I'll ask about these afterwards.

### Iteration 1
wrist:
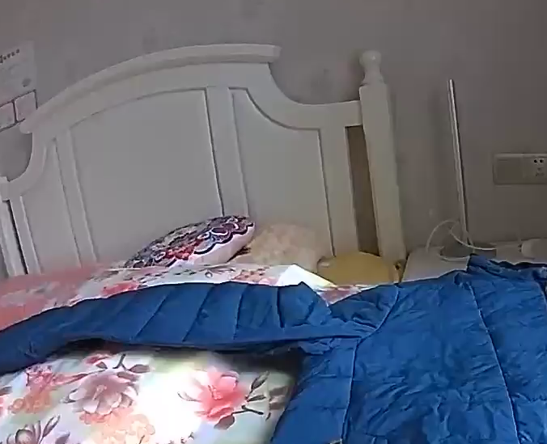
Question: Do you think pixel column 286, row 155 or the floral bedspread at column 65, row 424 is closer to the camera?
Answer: floral bedspread at column 65, row 424

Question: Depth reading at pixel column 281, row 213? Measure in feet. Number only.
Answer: 4.8

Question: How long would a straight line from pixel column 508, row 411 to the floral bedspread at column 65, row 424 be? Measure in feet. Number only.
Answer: 1.2


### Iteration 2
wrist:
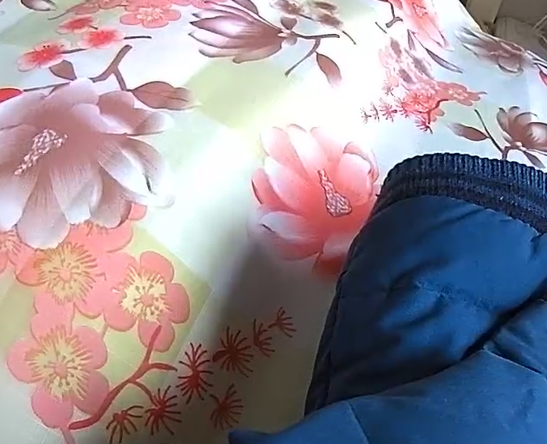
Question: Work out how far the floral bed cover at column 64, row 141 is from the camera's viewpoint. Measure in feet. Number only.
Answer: 0.5

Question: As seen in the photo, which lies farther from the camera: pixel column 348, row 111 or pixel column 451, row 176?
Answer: pixel column 348, row 111

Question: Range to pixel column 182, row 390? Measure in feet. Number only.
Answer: 0.5


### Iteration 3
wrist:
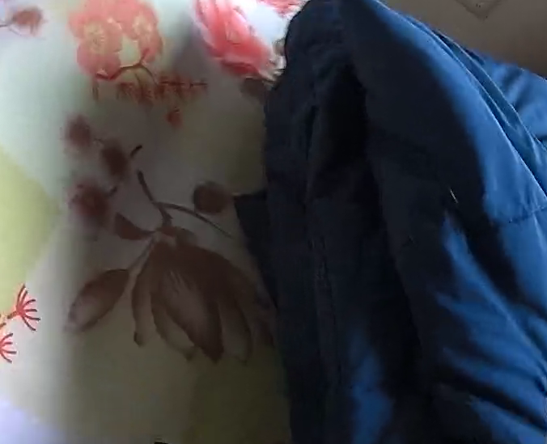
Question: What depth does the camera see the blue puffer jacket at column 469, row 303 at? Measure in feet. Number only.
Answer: 0.3

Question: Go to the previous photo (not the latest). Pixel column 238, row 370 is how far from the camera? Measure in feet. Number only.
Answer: 0.5

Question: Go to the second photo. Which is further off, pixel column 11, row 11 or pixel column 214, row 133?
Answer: pixel column 11, row 11

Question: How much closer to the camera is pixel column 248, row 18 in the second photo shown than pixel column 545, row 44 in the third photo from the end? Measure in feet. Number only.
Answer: 3.0

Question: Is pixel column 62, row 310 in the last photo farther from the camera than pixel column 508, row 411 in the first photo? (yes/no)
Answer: No

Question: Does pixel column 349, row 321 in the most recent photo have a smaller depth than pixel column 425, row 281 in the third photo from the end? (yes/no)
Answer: Yes

